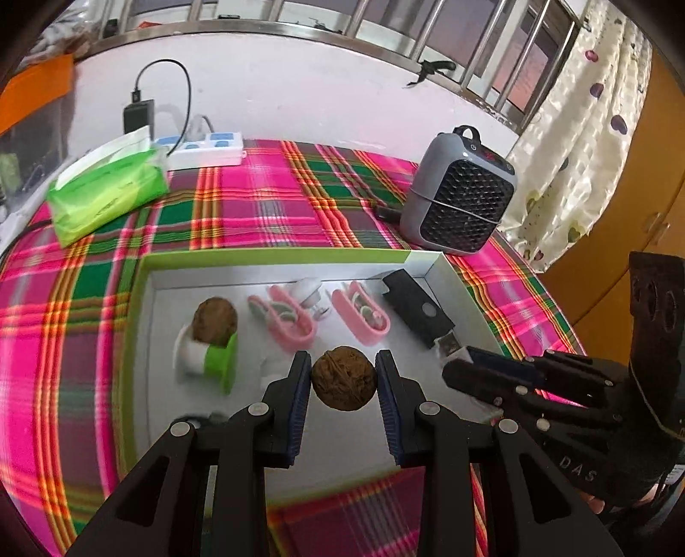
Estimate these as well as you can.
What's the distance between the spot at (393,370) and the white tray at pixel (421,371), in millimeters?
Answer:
95
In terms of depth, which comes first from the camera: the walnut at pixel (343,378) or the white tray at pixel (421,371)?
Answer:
walnut
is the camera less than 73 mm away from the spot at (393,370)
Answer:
No
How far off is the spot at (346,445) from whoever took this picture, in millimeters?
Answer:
135
